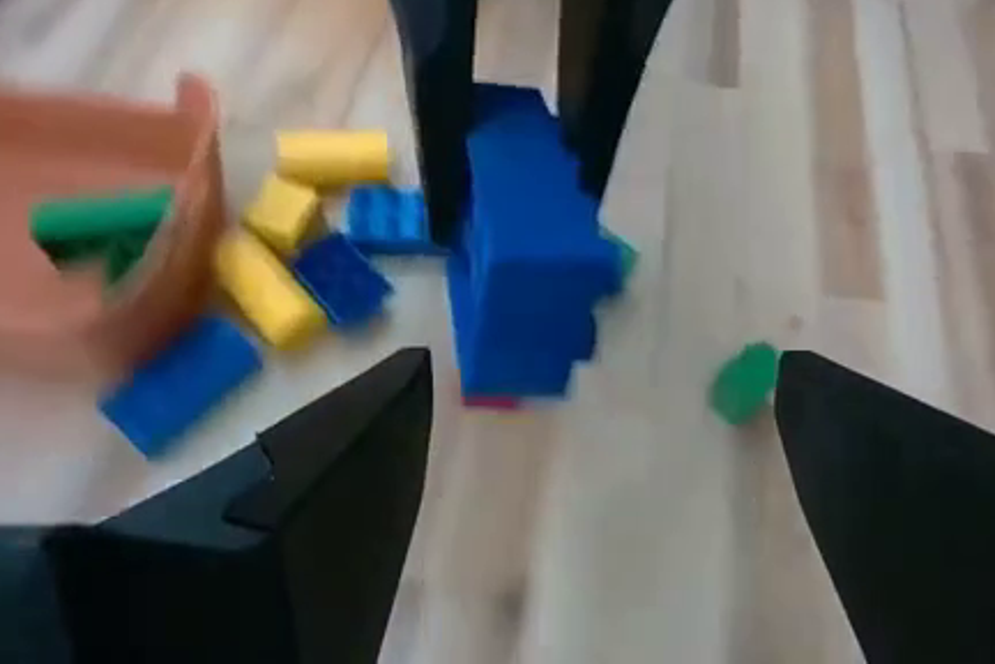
> If a robot that mixes up left and right were told to grab the one on the right in this view, which of the green block at (747, 376) or the yellow block at (286, 317) would it grab?
the yellow block
> If this image were projected onto a thin screen and watched from in front of the screen, would the blue block at (173, 388) appear to the left or right of the green block at (747, 376)?
left
